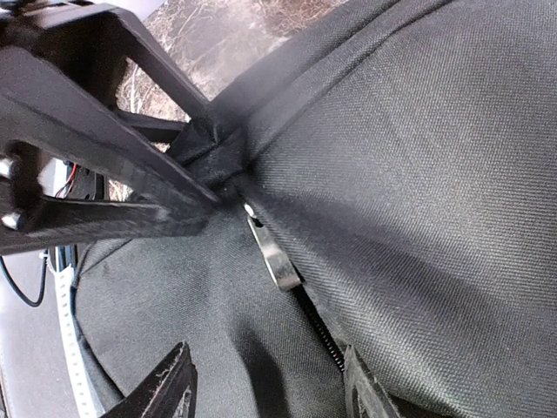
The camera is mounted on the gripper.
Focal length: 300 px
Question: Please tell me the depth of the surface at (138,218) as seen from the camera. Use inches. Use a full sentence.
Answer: In this image, the depth of the surface at (138,218) is roughly 4.4 in.

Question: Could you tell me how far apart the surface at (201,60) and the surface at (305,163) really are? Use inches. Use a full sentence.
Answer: The actual distance between the surface at (201,60) and the surface at (305,163) is close to 7.3 in.

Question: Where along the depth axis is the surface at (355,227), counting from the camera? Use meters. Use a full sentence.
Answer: From the viewpoint of this photo, the surface at (355,227) is 0.110 m away.

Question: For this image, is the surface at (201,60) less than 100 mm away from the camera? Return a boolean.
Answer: False

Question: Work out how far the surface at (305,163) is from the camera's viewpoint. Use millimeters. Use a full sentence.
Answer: Seen from the camera, the surface at (305,163) lies at a depth of 128 mm.

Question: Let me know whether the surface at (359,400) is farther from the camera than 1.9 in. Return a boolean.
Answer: True

